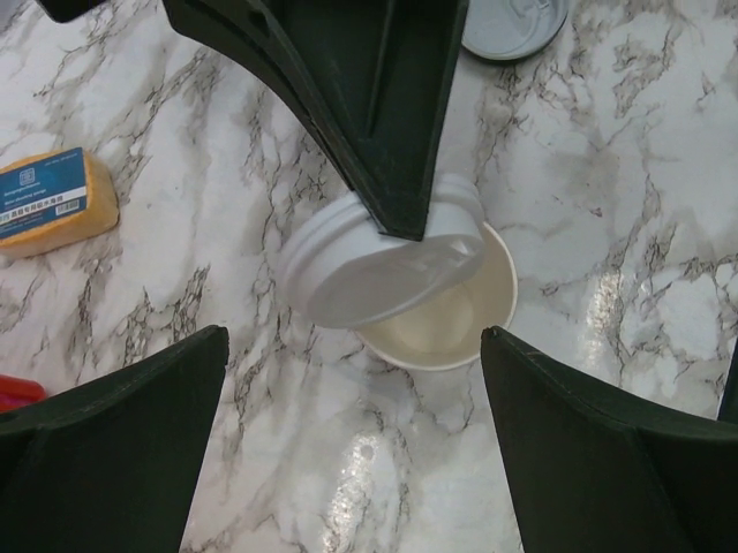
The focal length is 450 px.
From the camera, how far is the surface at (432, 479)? Roughly 30.5 centimetres
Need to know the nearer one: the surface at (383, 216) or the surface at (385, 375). The surface at (383, 216)
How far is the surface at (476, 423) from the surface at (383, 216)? Roughly 21.3 centimetres
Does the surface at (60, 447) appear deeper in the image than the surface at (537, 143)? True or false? False
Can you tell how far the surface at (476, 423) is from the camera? Roughly 31.0 centimetres
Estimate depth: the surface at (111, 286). Roughly 37.2 centimetres
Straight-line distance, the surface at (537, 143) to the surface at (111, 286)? Roughly 36.4 centimetres
